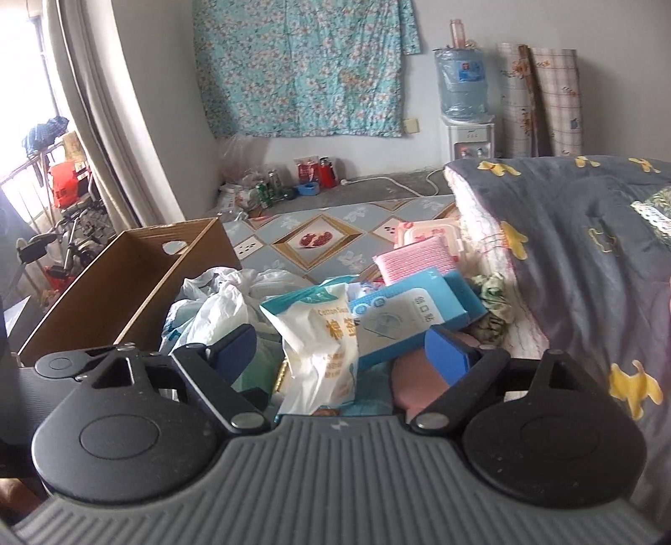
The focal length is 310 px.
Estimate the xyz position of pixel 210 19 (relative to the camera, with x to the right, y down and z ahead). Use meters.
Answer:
(-0.791, -1.446, 1.401)

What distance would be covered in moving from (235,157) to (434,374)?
1958mm

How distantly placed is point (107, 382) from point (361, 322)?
0.819 ft

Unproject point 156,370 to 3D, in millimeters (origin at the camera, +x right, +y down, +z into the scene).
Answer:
(-52, 33, 75)

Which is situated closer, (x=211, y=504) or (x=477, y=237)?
(x=211, y=504)

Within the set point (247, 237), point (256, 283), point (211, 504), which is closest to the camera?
point (211, 504)

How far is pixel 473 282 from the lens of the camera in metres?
0.316

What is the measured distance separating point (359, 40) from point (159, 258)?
5.039 feet

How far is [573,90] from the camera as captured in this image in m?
1.140

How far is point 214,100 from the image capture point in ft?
5.685

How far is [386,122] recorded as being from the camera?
1.694 metres

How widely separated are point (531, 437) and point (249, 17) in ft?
6.694

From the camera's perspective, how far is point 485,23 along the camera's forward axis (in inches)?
47.83

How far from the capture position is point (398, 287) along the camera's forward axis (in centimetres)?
31.5

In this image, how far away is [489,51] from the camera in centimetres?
127.9

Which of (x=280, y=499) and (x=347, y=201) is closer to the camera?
(x=280, y=499)

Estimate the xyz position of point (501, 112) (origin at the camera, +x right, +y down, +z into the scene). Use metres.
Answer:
(0.894, -0.789, 1.447)

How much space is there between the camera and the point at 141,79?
1214 millimetres

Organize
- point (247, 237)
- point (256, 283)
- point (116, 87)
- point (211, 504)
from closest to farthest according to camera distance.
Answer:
point (211, 504)
point (256, 283)
point (247, 237)
point (116, 87)

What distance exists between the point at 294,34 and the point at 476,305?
5.874ft

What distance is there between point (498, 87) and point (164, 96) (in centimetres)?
184.1

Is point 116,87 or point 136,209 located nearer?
point 116,87

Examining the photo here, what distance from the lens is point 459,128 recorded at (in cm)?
142.7
